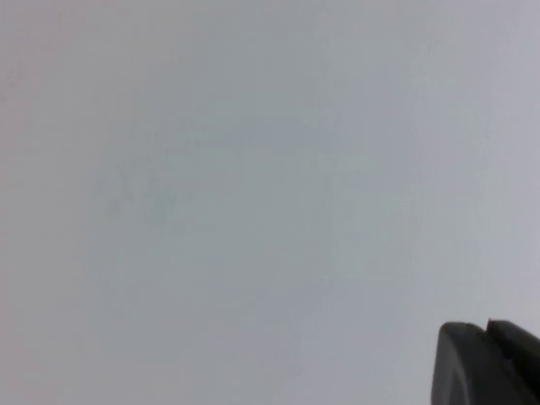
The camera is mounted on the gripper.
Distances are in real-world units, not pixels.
From the point at (394, 271) to the point at (286, 238) it is 111 mm.
The point at (89, 397) and the point at (260, 20) are 404 mm apart.
From the lens, the point at (286, 238) is about 575 mm away.
From where the picture was taken, the point at (260, 20) is about 561 mm away.
The segment joining the point at (196, 159) and the point at (9, 343) has a length of 260 mm.
In this image, the depth of the point at (323, 23) is roughly 562 mm.
The point at (89, 397) is at a depth of 579 mm.
The picture puts the point at (196, 159) at a depth of 570 mm.
